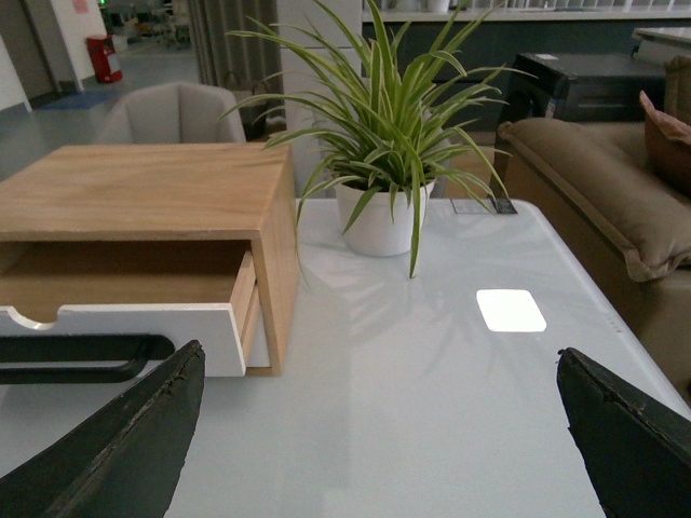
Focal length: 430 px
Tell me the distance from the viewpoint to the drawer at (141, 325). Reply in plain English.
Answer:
The depth at the drawer at (141, 325) is 348 mm.
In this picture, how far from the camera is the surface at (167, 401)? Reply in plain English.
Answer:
Relative to the camera, the surface at (167, 401) sits at a depth of 81 mm.
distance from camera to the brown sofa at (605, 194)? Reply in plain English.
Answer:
The brown sofa at (605, 194) lies at roughly 1183 mm from the camera.
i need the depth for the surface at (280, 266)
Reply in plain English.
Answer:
The depth at the surface at (280, 266) is 526 mm.
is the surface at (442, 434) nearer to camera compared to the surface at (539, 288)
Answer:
Yes.
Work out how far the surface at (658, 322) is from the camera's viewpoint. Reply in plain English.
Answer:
The camera sees the surface at (658, 322) at a depth of 1020 mm.
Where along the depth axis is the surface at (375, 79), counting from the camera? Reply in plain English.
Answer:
Judging by eye, the surface at (375, 79) is 631 mm from the camera.
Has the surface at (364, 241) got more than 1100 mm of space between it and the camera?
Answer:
No.
